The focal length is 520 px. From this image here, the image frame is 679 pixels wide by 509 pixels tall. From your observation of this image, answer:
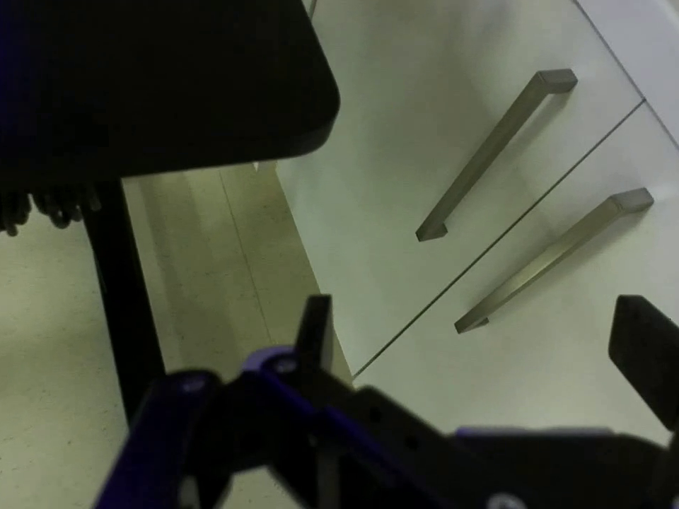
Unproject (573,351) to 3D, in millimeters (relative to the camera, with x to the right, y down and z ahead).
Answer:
(200, 83, 431)

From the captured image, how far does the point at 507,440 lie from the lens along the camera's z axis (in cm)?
9.3

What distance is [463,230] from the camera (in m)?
0.547

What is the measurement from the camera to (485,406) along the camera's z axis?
58.0 centimetres

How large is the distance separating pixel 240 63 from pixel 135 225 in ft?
3.303

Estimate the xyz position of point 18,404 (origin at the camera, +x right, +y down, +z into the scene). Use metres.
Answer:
(-0.541, 0.255, 0.916)

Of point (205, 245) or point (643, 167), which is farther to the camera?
point (205, 245)

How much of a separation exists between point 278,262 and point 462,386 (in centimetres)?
63.9

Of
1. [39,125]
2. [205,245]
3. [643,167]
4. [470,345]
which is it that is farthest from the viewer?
[205,245]

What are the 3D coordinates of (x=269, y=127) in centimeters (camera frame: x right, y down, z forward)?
(-2.6, -4.8, 19.9)

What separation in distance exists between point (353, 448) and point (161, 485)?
0.030 metres

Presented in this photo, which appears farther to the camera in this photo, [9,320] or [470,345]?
[9,320]

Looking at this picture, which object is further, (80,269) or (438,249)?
(80,269)

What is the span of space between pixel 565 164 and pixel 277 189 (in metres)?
0.912

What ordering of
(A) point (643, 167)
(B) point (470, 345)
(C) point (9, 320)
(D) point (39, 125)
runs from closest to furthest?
1. (D) point (39, 125)
2. (A) point (643, 167)
3. (B) point (470, 345)
4. (C) point (9, 320)

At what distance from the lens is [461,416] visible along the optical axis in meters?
0.637

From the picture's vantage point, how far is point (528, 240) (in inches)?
17.97

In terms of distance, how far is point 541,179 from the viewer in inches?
16.68

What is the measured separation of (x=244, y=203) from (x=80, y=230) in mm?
336

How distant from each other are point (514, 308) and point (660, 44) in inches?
10.78

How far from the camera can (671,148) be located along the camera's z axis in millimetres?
311

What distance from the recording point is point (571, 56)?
0.367 meters

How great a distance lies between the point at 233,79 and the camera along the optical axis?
0.205 m
